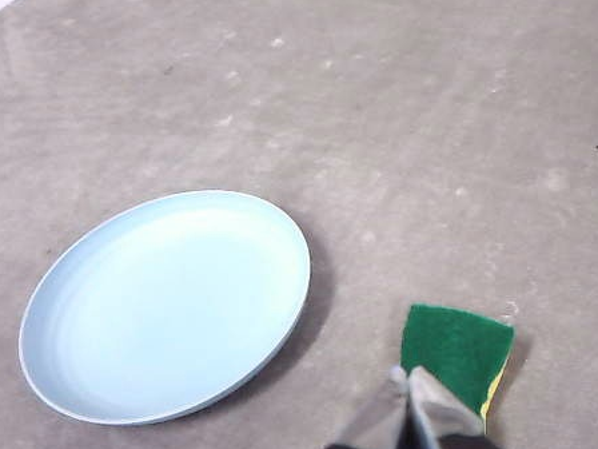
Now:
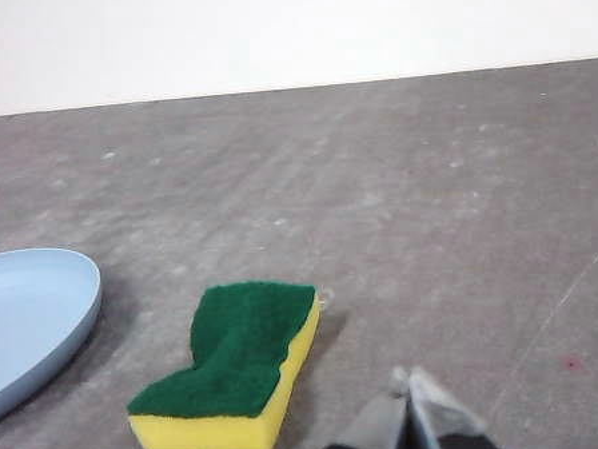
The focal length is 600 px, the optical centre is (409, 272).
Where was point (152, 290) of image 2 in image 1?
[346, 258]
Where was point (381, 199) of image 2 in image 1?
[564, 184]
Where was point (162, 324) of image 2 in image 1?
[359, 304]
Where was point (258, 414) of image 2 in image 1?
out of view
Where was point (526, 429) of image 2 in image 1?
out of view
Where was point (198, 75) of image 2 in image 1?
out of view
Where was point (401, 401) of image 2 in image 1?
on the gripper
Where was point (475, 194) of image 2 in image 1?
out of view
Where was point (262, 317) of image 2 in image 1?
[469, 358]
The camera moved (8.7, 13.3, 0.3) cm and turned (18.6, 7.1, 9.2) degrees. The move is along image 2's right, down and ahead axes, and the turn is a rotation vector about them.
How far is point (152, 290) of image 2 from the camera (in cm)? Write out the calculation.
Same point in image 1: (346, 258)
Lens distortion: small
With the camera's turn undone = (346, 258) rotated by (-18.6, -7.1, -9.2) degrees = (279, 477)
Parallax in y = 477 - 290 = 187 px
Pixels from centre = 477 - 272 = 205 px
Depth = (focal length * move down - pixels from centre * move ahead) / parallax = (600 * 13.3 - 205 * 0.3) / 187 = (7980 - 61.5) / 187 = 7918.5 / 187 = 42.3 cm
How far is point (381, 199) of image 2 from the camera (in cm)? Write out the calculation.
Same point in image 1: (564, 184)
Lens distortion: small
With the camera's turn undone = (564, 184) rotated by (-18.6, -7.1, -9.2) degrees = (486, 362)
Parallax in y = 362 - 199 = 163 px
Pixels from centre = 362 - 272 = 90 px
Depth = (focal length * move down - pixels from centre * move ahead) / parallax = (600 * 13.3 - 90 * 0.3) / 163 = (7980 - 27) / 163 = 7953 / 163 = 48.8 cm
